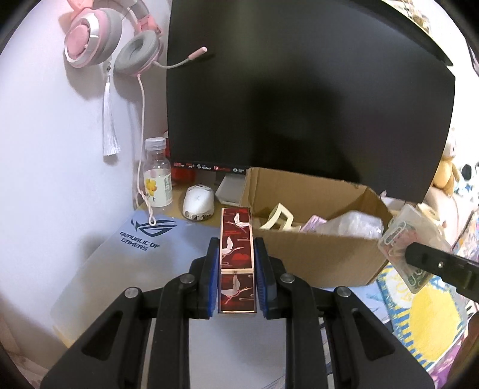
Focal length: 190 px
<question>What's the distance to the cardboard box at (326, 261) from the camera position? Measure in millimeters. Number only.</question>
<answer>182</answer>
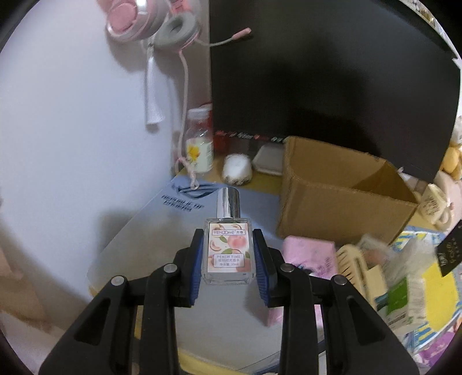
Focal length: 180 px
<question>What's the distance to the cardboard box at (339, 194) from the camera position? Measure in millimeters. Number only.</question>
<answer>175</answer>
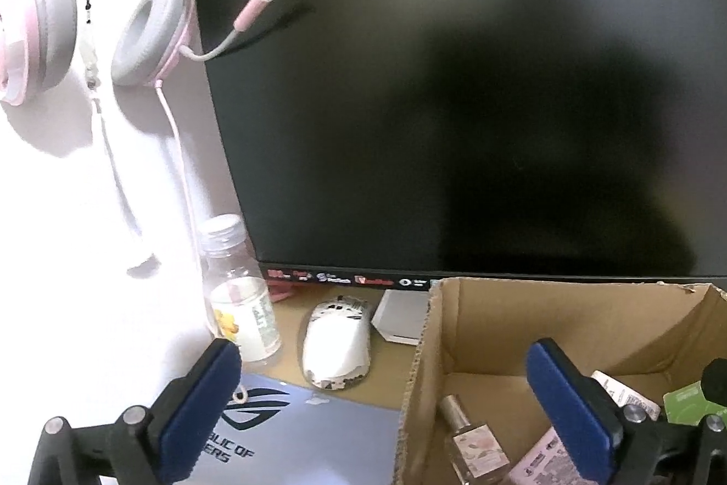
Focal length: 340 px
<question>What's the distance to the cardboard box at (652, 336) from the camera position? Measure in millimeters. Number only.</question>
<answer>202</answer>
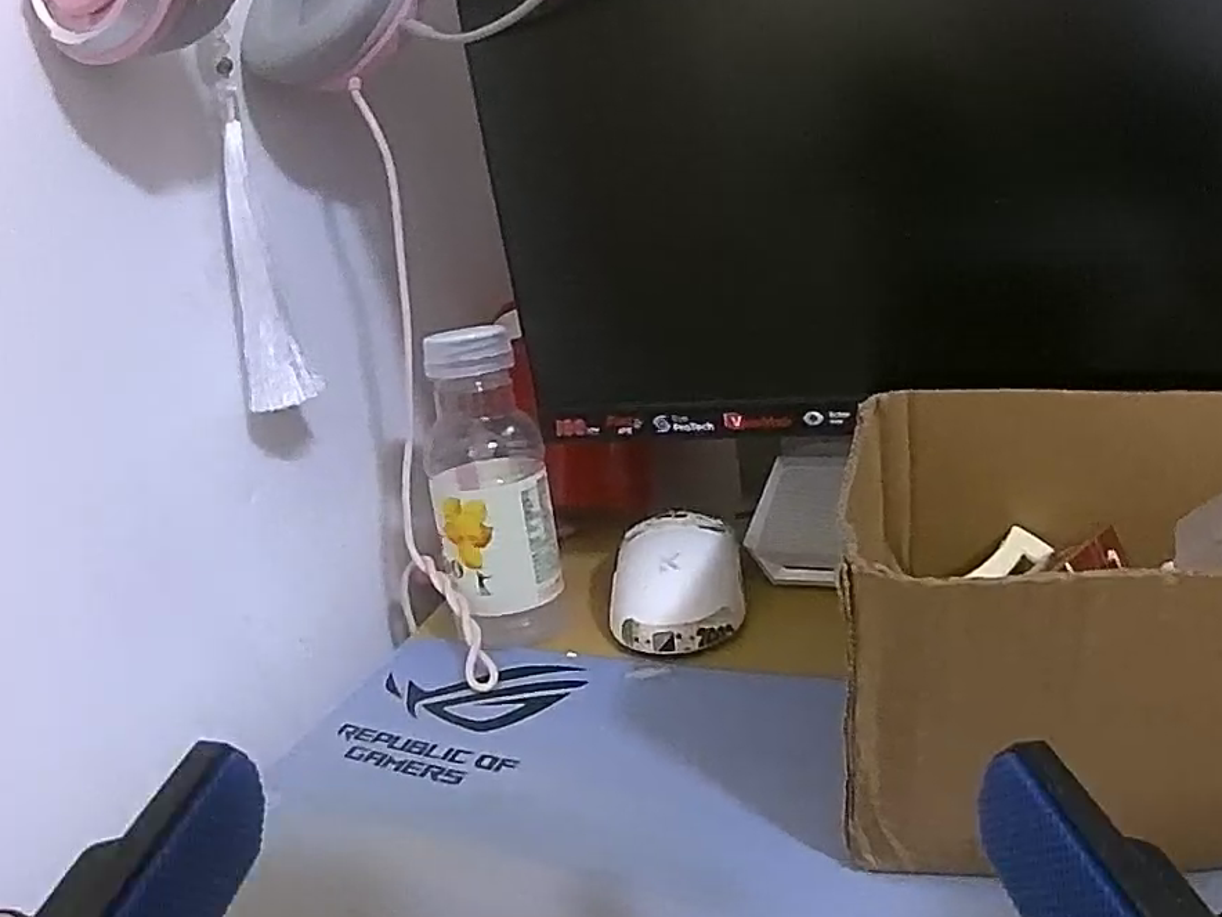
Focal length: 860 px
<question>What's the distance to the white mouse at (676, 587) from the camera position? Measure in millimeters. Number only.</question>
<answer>379</answer>
